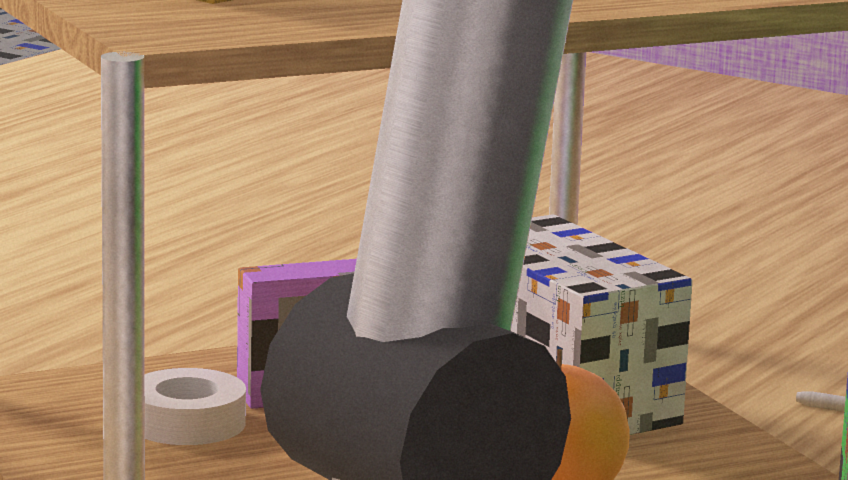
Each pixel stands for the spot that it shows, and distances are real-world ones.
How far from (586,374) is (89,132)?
2.524 feet

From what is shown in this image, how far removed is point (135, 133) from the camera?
1000 mm

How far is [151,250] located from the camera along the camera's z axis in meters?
1.61

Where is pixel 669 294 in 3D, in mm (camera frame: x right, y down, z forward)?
(123, 27, 1280)

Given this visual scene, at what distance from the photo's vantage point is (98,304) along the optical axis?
150.4cm

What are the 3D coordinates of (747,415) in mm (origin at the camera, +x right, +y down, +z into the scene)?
(173, 94, 1362)

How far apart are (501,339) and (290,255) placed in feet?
2.49

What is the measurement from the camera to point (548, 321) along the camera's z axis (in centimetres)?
128.1

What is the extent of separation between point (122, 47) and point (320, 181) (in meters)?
0.76

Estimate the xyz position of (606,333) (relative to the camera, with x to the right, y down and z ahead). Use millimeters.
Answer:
(91, 46, 1265)

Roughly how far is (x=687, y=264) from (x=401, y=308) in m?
0.77

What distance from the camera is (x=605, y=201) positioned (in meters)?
1.75

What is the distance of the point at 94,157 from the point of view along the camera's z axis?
1813 mm

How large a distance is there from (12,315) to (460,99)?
2.259 feet

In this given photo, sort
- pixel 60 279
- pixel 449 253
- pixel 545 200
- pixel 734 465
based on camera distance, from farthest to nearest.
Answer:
pixel 545 200 > pixel 60 279 > pixel 734 465 > pixel 449 253

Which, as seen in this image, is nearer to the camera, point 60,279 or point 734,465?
point 734,465

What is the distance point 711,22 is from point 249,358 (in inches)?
12.86

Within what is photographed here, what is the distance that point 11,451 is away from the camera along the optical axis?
124.6cm

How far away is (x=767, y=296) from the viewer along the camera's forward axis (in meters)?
1.56

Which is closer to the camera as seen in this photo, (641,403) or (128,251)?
(128,251)

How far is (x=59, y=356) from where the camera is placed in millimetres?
1417

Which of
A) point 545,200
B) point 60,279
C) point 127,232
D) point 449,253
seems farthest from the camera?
point 545,200
